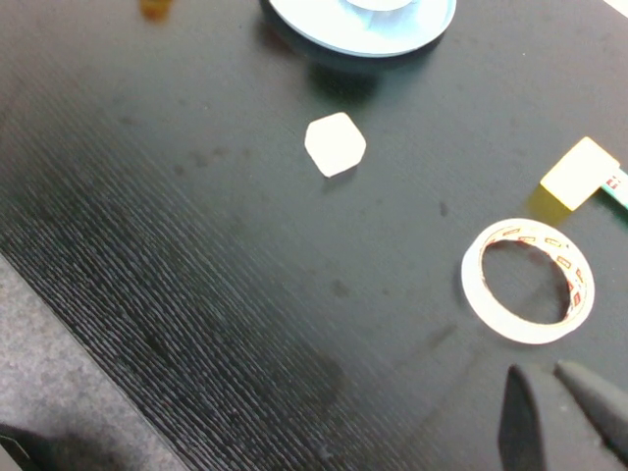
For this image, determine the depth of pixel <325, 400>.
15.0 in
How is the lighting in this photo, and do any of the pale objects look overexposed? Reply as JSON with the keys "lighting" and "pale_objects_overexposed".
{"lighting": "bright", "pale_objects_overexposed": true}
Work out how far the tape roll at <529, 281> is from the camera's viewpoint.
17.7 in
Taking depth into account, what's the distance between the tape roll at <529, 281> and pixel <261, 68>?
10.8 in
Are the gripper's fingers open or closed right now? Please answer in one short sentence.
The gripper looks nearly closed, with only a narrow gap between its fingers.
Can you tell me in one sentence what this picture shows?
A dark tabletop seen from above holds a roll of tape, a white block, a pale yellow block and part of a light blue round dish, with gripper fingers at the lower right edge.
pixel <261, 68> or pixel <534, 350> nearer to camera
Pixel <534, 350>
